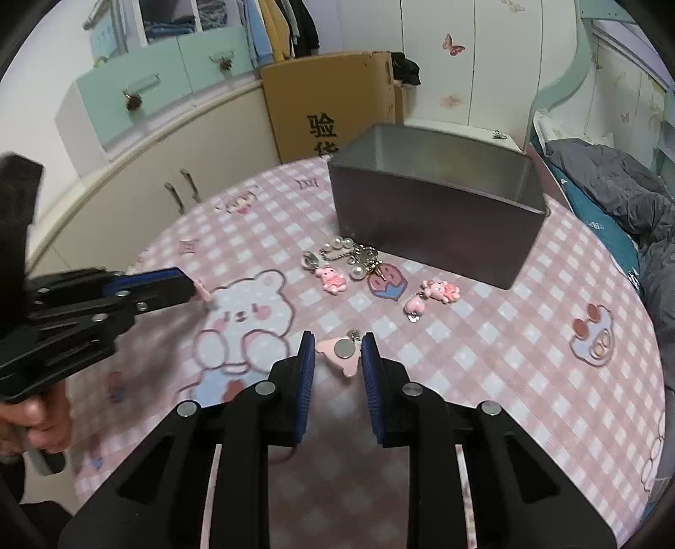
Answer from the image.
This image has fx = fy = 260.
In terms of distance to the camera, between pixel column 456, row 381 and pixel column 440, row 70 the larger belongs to pixel column 440, row 70.
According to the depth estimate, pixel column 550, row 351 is 12.1 centimeters from the camera.
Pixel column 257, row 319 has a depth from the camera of 16.9 centimeters.
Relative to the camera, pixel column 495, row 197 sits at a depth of 11.8 centimeters.
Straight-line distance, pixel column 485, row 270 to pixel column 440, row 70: 146.7 centimeters.
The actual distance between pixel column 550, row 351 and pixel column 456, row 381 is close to 7.3 centimeters.
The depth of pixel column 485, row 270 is 15.5 centimeters.
